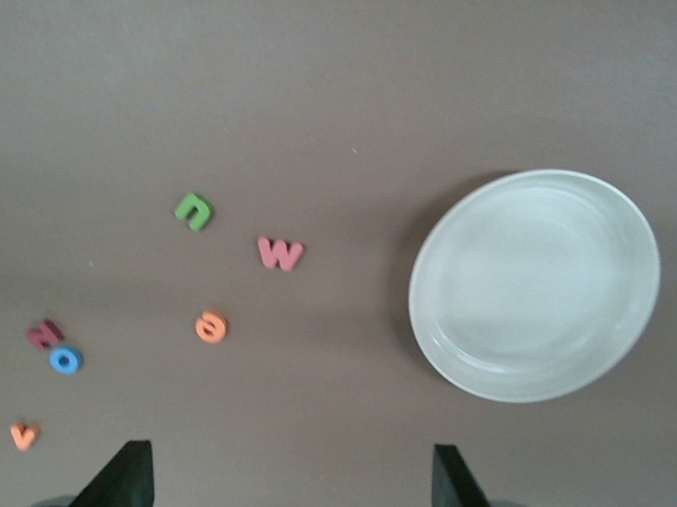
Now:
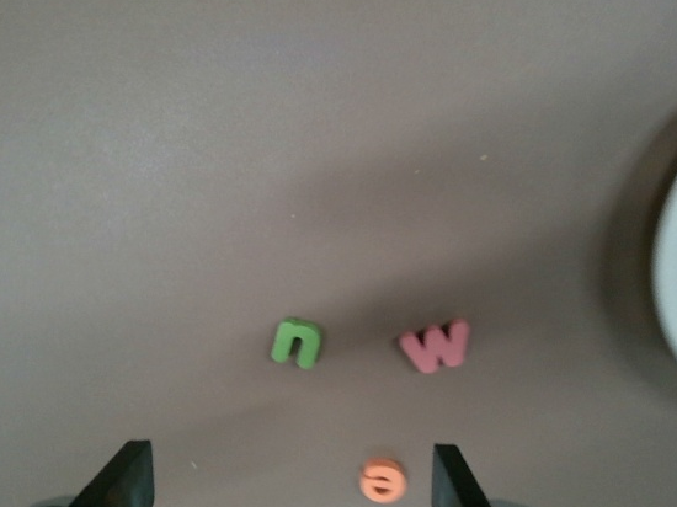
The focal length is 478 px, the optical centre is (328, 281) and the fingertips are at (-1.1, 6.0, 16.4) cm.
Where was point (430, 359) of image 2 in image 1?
[272, 259]
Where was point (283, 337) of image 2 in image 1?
[187, 203]
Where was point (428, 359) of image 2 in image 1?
[271, 259]
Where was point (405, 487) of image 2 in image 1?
[223, 336]
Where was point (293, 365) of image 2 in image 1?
[186, 224]
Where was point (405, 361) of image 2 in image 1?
[256, 253]
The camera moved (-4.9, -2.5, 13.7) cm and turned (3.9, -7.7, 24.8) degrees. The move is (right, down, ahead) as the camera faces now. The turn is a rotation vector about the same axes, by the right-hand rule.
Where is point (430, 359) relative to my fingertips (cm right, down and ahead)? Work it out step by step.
Match in image 1: (272, 259)
Lens distortion: small
With the camera's turn undone = (272, 259) rotated by (-3.9, 7.7, -24.8) degrees = (337, 302)
Shift in x = 337 - 430 = -93 px
Pixels from centre = 337 - 328 = 9 px
Depth = (focal length × move right - pixels from centre × move ahead) / shift = (478 × (-4.9) - 9 × 13.7) / (-93) = (-2342.2 - 123.3) / (-93) = -2465.5 / (-93) = 26.5 cm
Right of the camera = (x - centre x) × depth / focal length = (430 - 328) × 26.5 / 478 = 5.7 cm
Down from the camera = (y - centre y) × depth / focal length = (359 - 281) × 26.5 / 478 = 4.3 cm
From the fingertips = (right, down, depth) - fingertips = (5.7, 4.3, 26.5) - (-1.1, 6.0, 16.4) = (6.8, -1.7, 10.1) cm
If I closed now, would that point be between the fingertips? no
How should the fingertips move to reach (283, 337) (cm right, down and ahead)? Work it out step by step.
Match in image 1: (187, 203)
Lens distortion: small
With the camera's turn undone = (187, 203) rotated by (-3.9, 7.7, -24.8) degrees = (241, 287)
Shift in y = 287 - 337 = -50 px
Pixels from centre = 287 - 281 = 6 px
Depth = (focal length × move down - pixels from centre × move ahead) / shift = (478 × (-2.5) - 6 × 13.7) / (-50) = (-1195 - 82.2) / (-50) = -1277.2 / (-50) = 25.5 cm
Right of the camera = (x - centre x) × depth / focal length = (283 - 328) × 25.5 / 478 = -2.4 cm
Down from the camera = (y - centre y) × depth / focal length = (337 - 281) × 25.5 / 478 = 3.0 cm
From the fingertips = (right, down, depth) - fingertips = (-2.4, 3.0, 25.5) - (-1.1, 6.0, 16.4) = (-1.3, -3.0, 9.1) cm
If I closed now, would that point be between the fingertips? no
